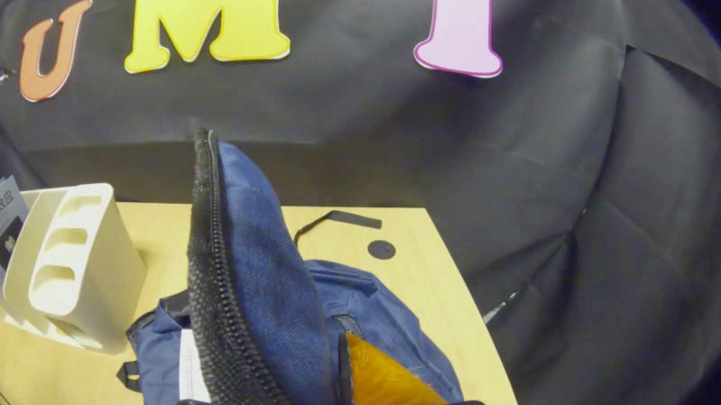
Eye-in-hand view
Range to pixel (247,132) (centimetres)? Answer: 56.1 centimetres
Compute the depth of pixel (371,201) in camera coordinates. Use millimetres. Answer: 716 millimetres
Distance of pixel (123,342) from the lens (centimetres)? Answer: 29.7 centimetres
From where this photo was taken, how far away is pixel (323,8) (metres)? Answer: 0.429 metres
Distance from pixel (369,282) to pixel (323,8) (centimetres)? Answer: 54.3 centimetres
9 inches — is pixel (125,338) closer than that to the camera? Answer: no
